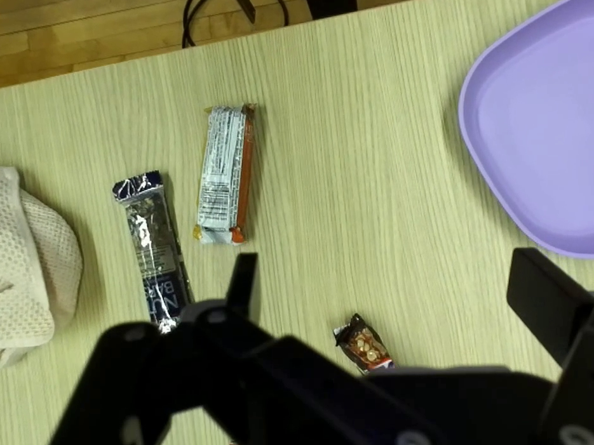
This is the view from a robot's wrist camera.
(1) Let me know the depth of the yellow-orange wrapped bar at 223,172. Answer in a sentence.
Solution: The distance from the camera to the yellow-orange wrapped bar at 223,172 is 38.9 centimeters.
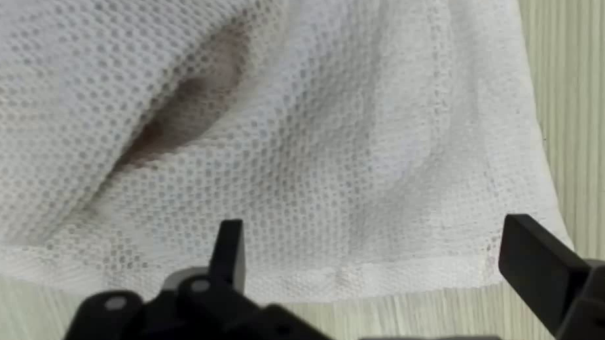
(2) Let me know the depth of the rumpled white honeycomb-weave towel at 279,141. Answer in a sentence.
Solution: The distance from the camera to the rumpled white honeycomb-weave towel at 279,141 is 21.4 centimeters.
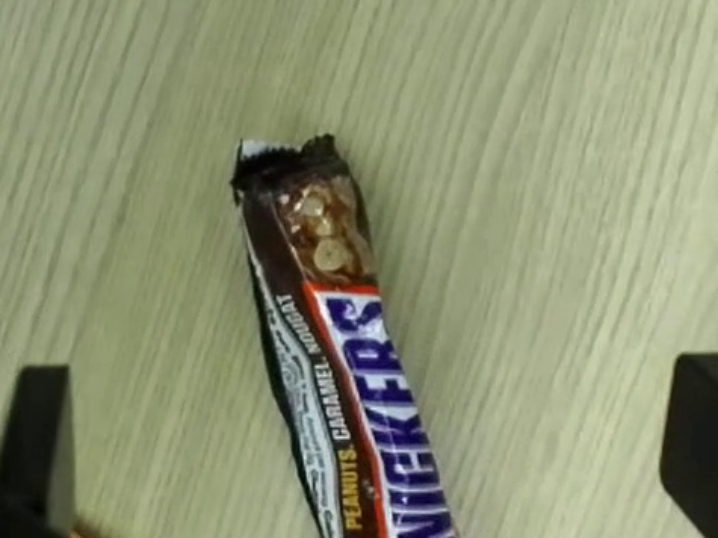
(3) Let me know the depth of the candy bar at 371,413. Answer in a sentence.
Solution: The distance from the camera to the candy bar at 371,413 is 26.7 centimeters.
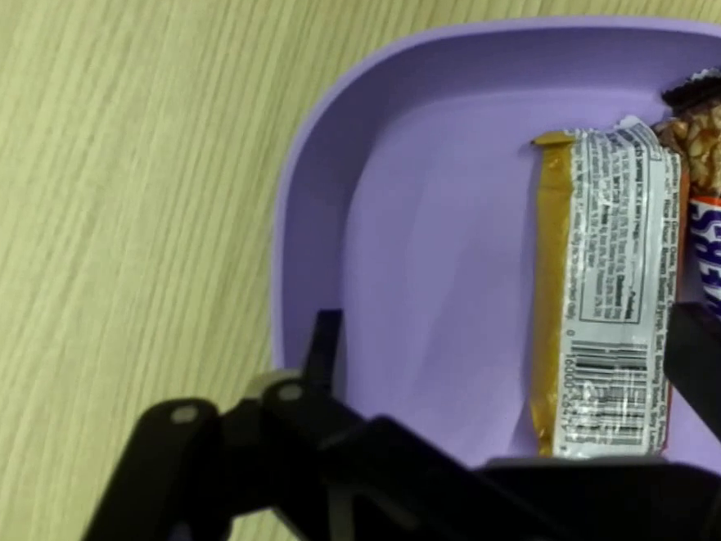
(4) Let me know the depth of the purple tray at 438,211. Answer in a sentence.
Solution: The distance from the camera to the purple tray at 438,211 is 21.1 centimeters.
